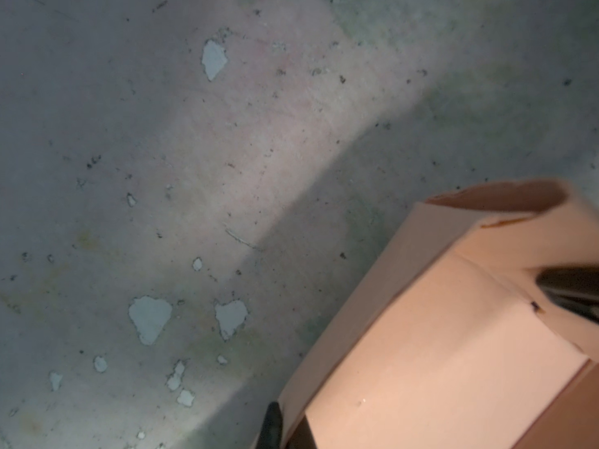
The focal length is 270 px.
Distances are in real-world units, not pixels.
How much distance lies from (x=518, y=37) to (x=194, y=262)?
14.4 centimetres

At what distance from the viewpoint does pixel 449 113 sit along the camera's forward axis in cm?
11.2

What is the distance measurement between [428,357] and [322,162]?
0.086 meters

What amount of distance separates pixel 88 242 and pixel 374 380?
0.132 m

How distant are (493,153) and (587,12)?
51mm

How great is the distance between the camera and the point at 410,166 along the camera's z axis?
0.112m

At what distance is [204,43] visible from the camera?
4.29 inches

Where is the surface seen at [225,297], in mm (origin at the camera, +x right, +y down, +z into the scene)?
(-32, 29, 113)

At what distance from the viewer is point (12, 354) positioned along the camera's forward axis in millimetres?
113

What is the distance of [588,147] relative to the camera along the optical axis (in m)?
0.113

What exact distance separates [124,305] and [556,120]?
0.183 m

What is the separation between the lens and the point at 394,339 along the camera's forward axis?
110mm

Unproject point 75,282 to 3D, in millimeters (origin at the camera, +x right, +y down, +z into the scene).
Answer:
(-97, 23, 112)

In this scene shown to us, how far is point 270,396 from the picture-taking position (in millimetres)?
115

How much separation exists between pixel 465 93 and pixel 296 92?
63mm

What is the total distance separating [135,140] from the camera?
0.360 feet

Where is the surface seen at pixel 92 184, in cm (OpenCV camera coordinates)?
(-8.5, -1.5, 11.0)

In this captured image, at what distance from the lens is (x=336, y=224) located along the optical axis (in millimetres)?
113
